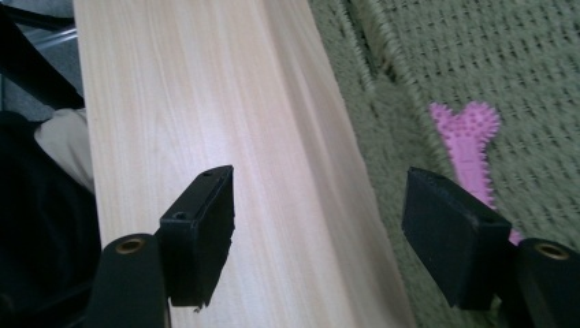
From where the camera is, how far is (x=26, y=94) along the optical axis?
114.7cm

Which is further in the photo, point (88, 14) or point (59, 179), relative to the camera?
point (59, 179)

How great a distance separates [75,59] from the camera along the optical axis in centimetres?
119.4

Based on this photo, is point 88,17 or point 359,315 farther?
point 88,17

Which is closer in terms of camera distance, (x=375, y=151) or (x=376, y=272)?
(x=375, y=151)

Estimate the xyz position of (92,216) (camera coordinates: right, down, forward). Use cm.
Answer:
(-22.9, 6.2, 34.4)

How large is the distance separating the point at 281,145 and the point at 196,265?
187mm

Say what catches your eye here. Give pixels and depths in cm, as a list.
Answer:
- basket wall [382,103]: 15.8 cm
- toy [472,146]: 20.0 cm

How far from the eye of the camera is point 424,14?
0.857 feet

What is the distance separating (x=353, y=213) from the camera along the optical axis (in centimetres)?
23.1

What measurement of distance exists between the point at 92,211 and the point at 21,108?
3.788 ft

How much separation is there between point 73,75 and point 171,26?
3.859 feet

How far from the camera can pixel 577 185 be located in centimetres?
21.3

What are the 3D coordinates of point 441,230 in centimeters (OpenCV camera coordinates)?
(4.0, 1.8, 7.9)

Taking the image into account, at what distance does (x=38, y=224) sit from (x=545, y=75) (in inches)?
19.45

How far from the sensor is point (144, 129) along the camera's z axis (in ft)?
0.89

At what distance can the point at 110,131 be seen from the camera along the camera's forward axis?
10.81 inches

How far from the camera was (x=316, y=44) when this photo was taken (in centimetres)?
27.1
